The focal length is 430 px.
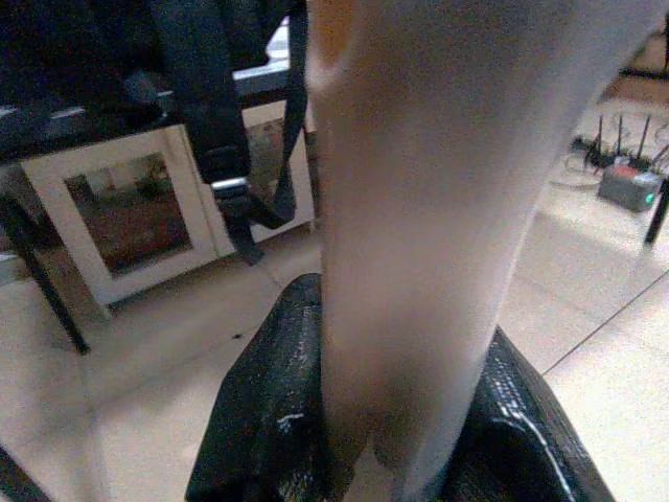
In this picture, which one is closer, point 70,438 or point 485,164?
point 485,164

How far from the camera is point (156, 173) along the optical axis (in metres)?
1.102

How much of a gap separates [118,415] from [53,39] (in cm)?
83.3

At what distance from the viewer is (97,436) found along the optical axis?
84.4 cm

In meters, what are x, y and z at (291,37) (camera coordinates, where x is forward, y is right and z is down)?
(0.403, -0.043, -0.213)

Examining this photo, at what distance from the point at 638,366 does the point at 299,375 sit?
1.044 metres

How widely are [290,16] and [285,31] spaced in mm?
20

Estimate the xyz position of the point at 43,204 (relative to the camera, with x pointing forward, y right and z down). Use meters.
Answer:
(0.950, -0.670, -0.117)

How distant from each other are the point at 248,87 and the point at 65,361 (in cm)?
94.3

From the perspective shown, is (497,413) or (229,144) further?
(229,144)

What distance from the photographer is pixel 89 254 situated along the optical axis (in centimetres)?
104.9

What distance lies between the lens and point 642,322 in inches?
37.33

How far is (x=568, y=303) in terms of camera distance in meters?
1.018

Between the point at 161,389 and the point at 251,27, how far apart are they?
795 millimetres

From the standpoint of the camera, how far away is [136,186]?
1096 mm

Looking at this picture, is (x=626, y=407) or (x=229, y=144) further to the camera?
(x=626, y=407)

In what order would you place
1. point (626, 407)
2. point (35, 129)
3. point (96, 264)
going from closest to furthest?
point (35, 129)
point (626, 407)
point (96, 264)

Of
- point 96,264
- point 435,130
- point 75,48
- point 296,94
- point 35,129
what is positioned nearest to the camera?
point 435,130

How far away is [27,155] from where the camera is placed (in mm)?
335

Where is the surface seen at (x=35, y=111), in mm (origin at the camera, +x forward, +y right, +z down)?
(317, -230, -111)

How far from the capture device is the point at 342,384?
0.059 metres

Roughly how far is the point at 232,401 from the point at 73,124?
0.356 metres

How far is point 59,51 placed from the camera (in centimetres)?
25.4
